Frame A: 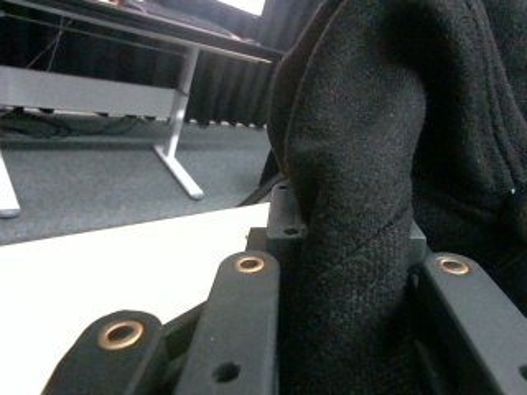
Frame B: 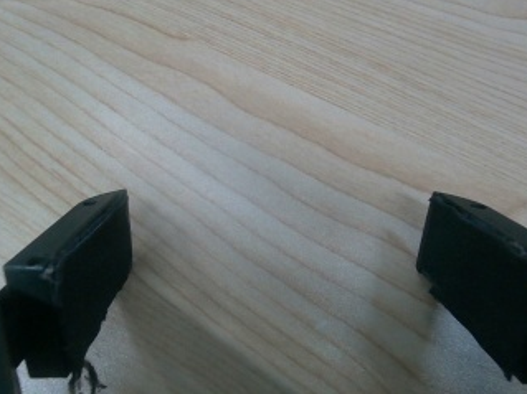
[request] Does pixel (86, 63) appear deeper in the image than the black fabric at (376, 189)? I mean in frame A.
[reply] Yep.
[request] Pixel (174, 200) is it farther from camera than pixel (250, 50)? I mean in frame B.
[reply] Nope.
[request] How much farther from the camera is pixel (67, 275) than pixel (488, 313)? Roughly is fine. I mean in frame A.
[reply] Roughly 0.4 meters.
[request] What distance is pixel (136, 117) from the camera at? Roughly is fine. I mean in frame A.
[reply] Roughly 2.2 meters.
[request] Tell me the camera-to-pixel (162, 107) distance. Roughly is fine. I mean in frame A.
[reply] Roughly 1.7 meters.
